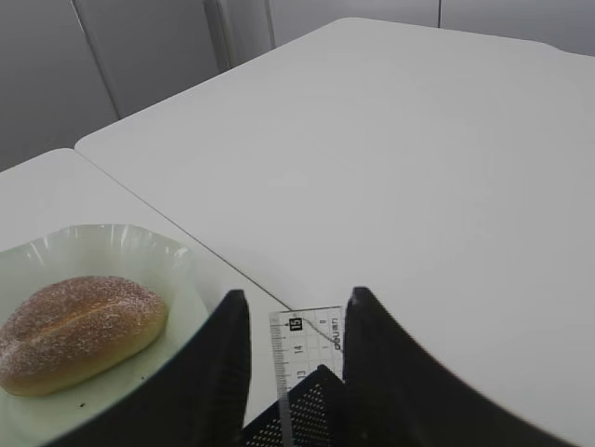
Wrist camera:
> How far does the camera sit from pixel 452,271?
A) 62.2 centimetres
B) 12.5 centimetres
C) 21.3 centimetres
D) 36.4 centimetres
D) 36.4 centimetres
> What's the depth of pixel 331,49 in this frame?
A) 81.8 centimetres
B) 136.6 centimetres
A) 81.8 centimetres
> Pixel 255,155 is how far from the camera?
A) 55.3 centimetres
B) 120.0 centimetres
A) 55.3 centimetres
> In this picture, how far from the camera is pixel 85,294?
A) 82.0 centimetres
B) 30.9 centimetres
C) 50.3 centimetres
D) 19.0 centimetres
B) 30.9 centimetres
